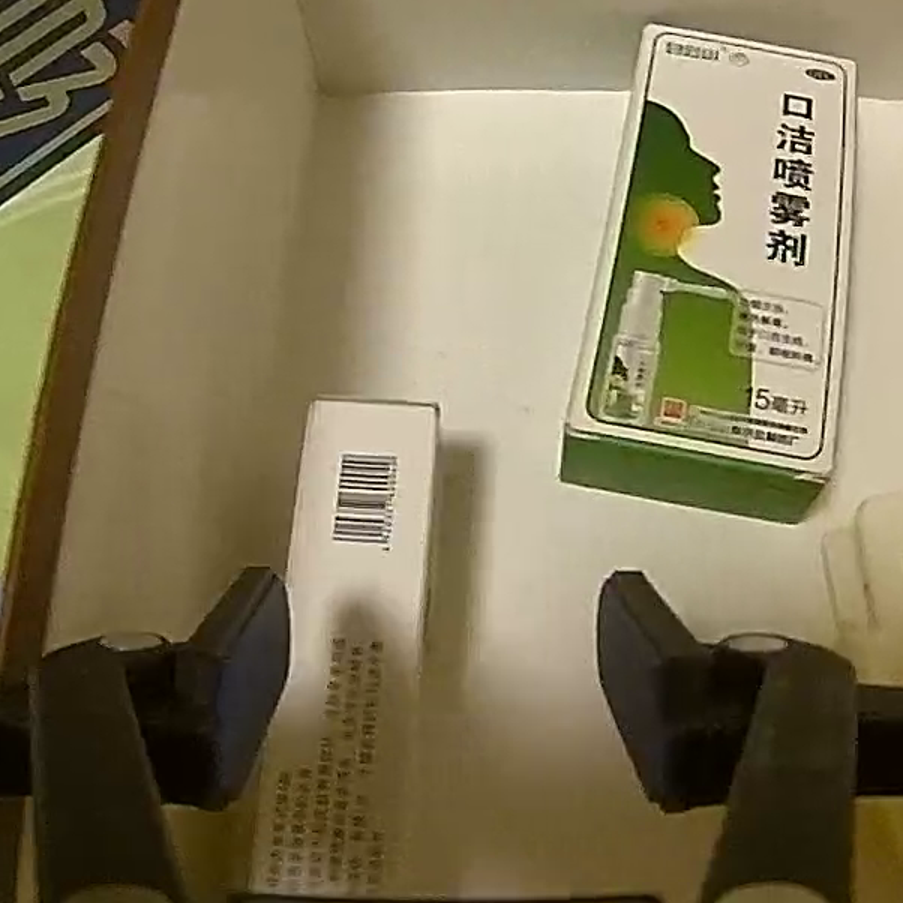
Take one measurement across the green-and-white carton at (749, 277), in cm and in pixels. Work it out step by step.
True span ≈ 5.5 cm
Edges: (601, 250), (846, 296)
Span in pixels = √((846 − 601)² + (296 − 250)²) = 249 px
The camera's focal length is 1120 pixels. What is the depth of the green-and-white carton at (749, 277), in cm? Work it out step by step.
Distance = focal length × true span / span in pixels = 1120 × 5.5 / 249 = 24.7 cm
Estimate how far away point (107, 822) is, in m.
0.070
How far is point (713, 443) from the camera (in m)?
0.220
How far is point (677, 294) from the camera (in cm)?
23.6
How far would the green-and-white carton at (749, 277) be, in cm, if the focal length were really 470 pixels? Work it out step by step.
Distance = focal length × true span / span in pixels = 470 × 5.5 / 249 = 10.4 cm
